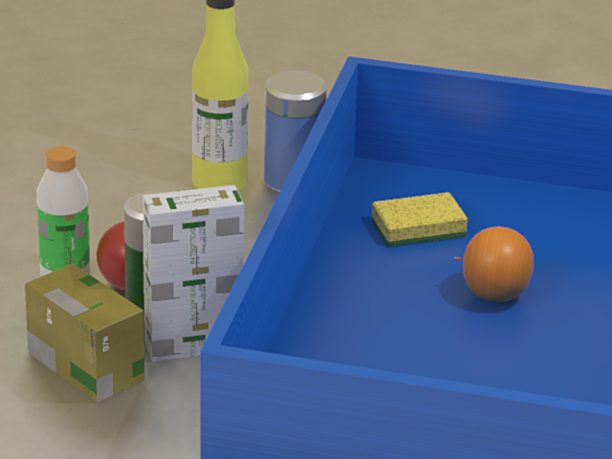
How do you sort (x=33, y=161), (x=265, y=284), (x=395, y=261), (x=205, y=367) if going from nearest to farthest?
(x=205, y=367) < (x=265, y=284) < (x=395, y=261) < (x=33, y=161)

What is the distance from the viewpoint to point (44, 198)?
2134 millimetres

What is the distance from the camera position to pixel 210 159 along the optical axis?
7.621 ft

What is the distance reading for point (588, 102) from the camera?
2.318m

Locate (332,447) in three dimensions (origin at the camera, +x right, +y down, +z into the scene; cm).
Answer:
(2.3, 19.0, 188.8)

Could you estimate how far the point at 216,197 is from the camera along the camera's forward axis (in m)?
2.010

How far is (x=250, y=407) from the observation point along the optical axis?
188.8cm

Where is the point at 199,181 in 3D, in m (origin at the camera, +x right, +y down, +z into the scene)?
(-0.116, -0.053, 2.346)

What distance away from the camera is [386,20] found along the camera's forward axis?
2734mm

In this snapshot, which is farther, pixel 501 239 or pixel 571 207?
pixel 571 207

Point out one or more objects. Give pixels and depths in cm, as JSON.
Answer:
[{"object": "box", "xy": [188, 266], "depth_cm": 202.0}, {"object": "bottle", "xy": [62, 213], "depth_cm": 213.6}]

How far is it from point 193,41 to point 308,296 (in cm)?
60.1

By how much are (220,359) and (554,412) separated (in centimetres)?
29.1

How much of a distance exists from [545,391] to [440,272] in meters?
0.227

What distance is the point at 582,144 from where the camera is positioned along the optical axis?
2345mm

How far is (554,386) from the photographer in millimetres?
2042

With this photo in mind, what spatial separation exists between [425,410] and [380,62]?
2.023 ft

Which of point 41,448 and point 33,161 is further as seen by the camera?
point 33,161
